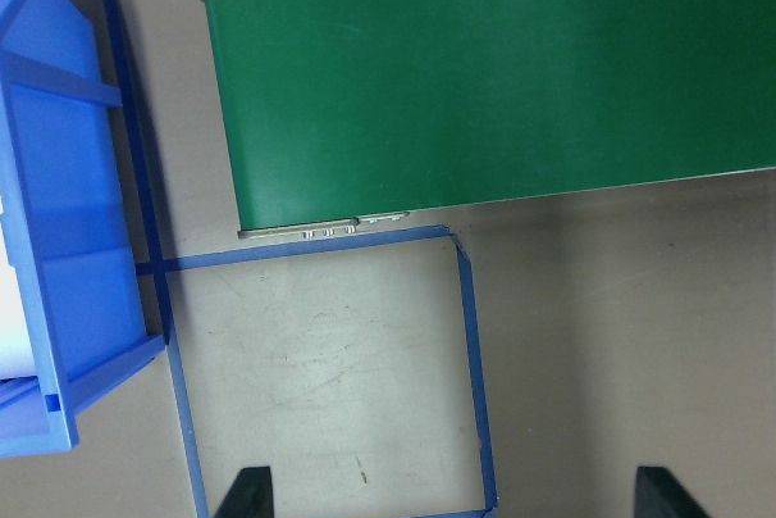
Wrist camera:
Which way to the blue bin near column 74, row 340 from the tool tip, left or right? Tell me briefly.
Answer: Left, no doubt.
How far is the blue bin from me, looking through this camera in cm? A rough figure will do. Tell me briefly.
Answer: Approximately 37 cm.
